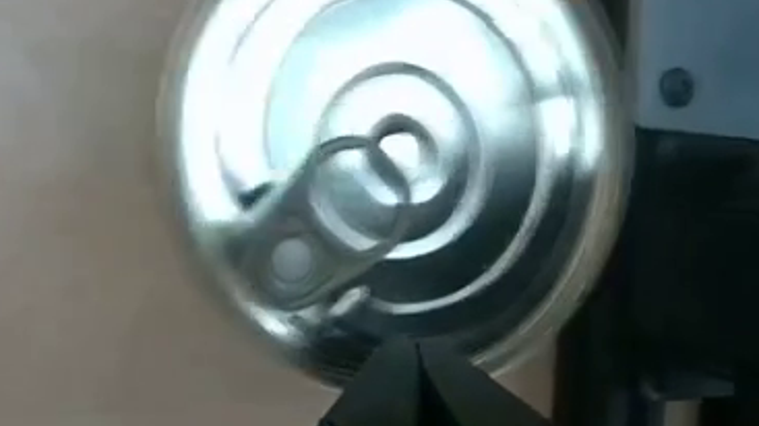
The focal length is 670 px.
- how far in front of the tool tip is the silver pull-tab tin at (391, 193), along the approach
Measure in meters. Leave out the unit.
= 0.020
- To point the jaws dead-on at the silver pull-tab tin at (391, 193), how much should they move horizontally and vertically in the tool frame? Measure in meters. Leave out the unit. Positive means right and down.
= [-0.004, -0.023]
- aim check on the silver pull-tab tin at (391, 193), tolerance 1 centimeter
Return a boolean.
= False
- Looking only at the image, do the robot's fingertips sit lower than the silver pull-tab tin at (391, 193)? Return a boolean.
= True
